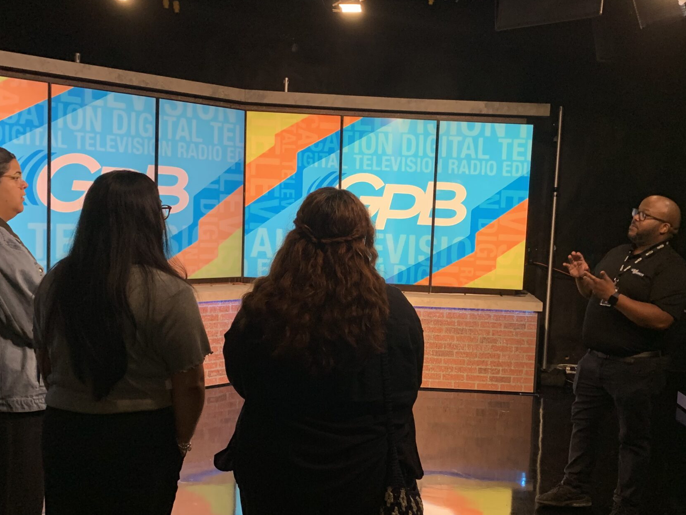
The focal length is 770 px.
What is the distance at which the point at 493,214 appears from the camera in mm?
7024

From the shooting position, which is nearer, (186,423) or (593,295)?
(186,423)

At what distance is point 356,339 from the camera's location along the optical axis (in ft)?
5.82

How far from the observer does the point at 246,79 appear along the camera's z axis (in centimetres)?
769

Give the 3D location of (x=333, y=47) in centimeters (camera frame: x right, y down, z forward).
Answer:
(-8, -204, 768)

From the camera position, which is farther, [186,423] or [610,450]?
[610,450]

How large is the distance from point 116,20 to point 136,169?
156 cm

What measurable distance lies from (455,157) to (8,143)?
143 inches

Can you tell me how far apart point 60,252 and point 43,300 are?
4.15 m

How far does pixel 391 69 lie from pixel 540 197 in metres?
1.92

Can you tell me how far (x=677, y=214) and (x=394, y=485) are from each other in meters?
2.53

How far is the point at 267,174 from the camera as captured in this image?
282 inches

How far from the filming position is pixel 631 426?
3632 mm

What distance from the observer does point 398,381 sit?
184cm

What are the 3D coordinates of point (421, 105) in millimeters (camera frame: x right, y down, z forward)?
(714, -1373, 7045)

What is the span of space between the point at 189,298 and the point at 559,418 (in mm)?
4487

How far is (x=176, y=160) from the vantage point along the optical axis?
6702 mm

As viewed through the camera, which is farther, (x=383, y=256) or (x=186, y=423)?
(x=383, y=256)

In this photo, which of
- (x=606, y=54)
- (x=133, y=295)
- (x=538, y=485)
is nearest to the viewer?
(x=133, y=295)

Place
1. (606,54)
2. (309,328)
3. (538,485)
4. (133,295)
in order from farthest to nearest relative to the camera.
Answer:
(606,54), (538,485), (133,295), (309,328)

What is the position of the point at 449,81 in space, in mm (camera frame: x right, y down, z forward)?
(1043, -1711, 7540)

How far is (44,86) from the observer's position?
19.5 feet

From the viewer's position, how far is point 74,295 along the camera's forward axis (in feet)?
6.90
